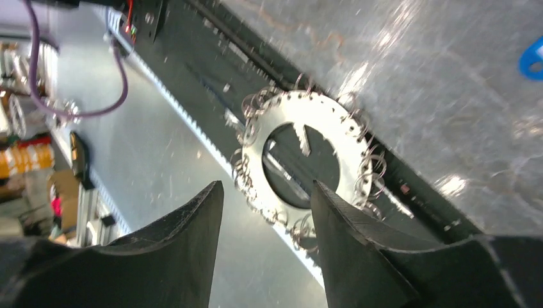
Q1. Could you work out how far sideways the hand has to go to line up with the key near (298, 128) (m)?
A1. Right: 0.029 m

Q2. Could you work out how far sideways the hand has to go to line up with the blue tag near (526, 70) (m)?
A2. Right: 0.149 m

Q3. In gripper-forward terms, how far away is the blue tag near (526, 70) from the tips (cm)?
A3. Around 5.4 cm

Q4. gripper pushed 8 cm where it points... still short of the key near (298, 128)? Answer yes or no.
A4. Yes

